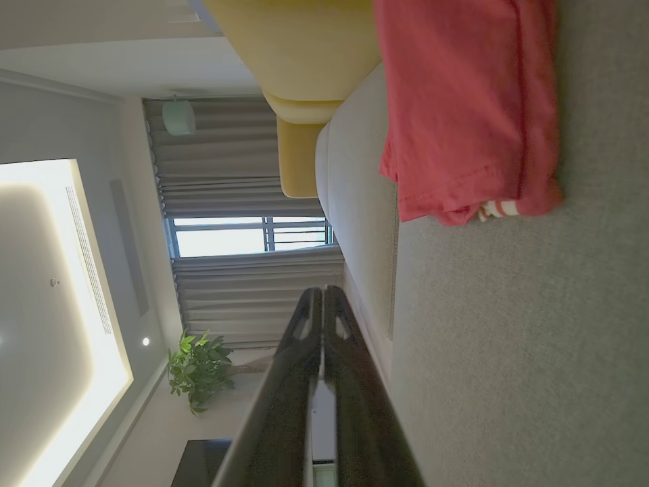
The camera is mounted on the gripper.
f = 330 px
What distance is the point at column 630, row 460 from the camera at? 11.2 cm or so.
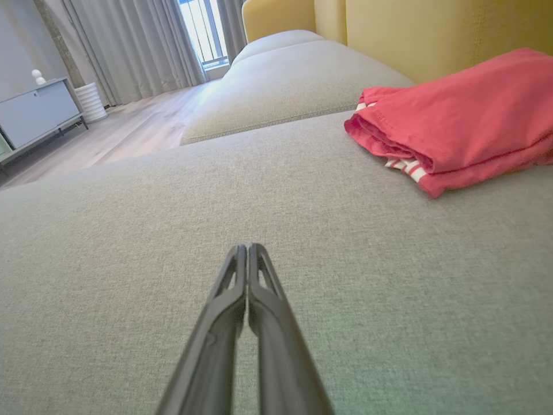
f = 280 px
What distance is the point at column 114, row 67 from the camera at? 346.3 cm or so.
